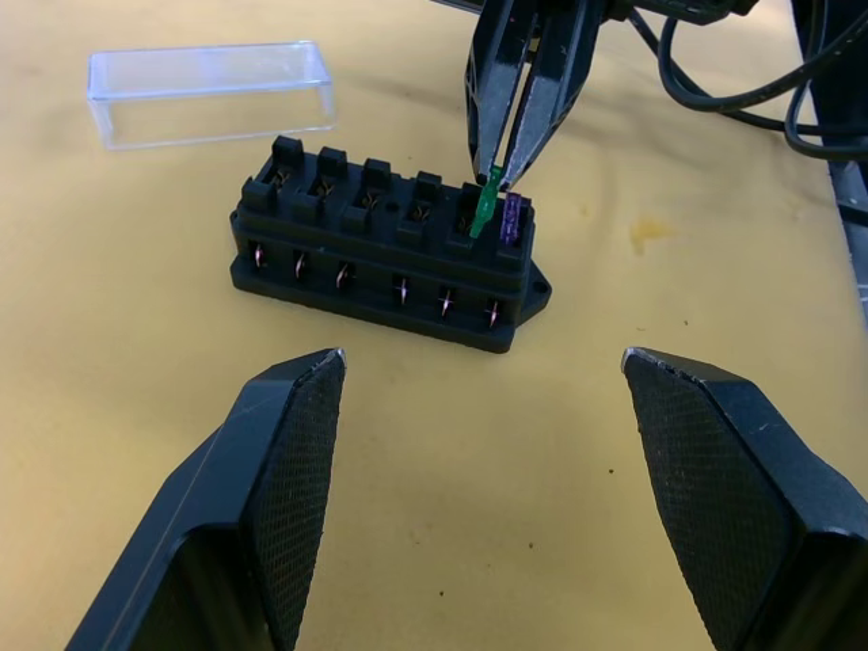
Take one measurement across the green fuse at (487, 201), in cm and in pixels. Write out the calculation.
Real span ≈ 2.2 cm
Edges: (477, 237), (498, 166)
Apparent span = √((498 - 477)² + (237 - 166)²) = 74 px
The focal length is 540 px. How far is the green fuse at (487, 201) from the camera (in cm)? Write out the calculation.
Distance from the camera = focal length × real span / apparent span = 540 × 2.2 / 74 = 16.1 cm
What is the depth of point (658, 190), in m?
0.239
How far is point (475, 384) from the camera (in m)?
0.170
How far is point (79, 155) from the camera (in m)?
0.211
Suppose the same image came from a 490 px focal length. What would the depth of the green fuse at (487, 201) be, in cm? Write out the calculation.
Distance from the camera = focal length × real span / apparent span = 490 × 2.2 / 74 = 14.6 cm
